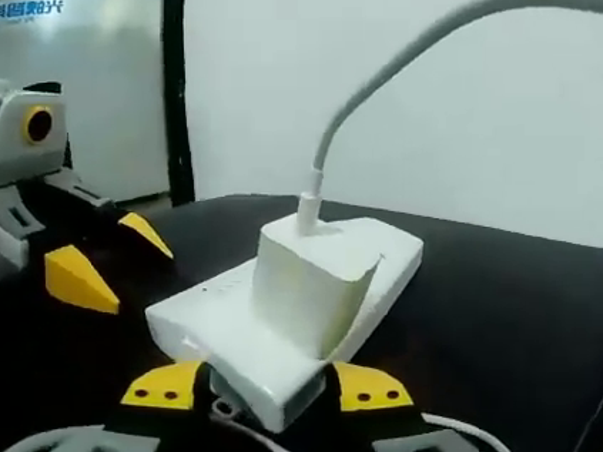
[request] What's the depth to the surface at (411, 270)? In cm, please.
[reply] 23.4
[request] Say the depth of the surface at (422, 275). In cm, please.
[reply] 25.1
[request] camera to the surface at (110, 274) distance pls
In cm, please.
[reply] 25.1
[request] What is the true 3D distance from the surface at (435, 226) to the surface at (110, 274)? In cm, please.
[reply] 40.0
